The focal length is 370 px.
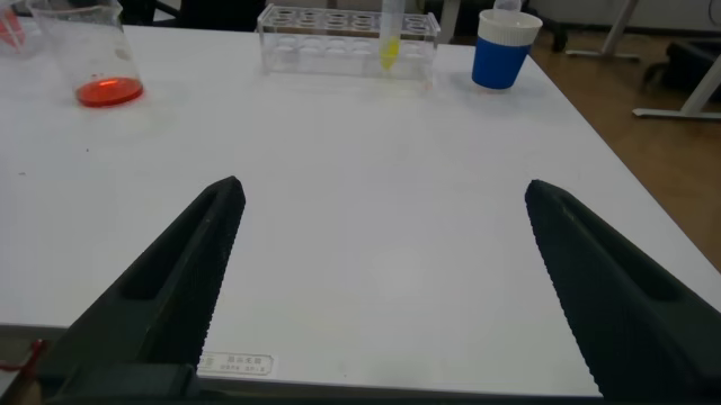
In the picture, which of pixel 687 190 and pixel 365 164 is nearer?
pixel 365 164

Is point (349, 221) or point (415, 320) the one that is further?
point (349, 221)

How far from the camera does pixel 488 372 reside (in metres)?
0.225

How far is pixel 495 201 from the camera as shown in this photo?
1.120 feet

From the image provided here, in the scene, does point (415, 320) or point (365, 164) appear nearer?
point (415, 320)

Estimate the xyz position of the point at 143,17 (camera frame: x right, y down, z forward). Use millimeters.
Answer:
(-656, -579, 1108)

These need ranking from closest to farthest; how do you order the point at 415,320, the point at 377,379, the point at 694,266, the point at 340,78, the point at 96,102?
the point at 377,379
the point at 415,320
the point at 694,266
the point at 96,102
the point at 340,78

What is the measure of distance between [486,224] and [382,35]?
12.31 inches

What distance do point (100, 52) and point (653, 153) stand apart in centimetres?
218.5

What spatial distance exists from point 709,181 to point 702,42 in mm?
1281

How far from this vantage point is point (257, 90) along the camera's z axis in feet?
1.568

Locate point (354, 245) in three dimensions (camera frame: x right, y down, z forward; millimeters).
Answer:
(-3, 32, 294)

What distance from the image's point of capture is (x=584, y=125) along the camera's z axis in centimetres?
45.1

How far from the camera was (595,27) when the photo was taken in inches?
124.55

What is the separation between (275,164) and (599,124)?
2126 millimetres

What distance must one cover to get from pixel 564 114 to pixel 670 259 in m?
0.236

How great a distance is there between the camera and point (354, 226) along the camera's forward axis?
0.310 m

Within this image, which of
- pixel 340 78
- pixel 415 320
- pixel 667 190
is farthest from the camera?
pixel 667 190

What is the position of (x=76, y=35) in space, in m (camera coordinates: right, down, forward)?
(-0.290, -0.176, 0.373)

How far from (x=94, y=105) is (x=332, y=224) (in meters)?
0.338

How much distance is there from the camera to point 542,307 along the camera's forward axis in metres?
0.261

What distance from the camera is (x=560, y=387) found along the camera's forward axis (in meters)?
0.221

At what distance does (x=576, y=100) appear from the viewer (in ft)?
6.977
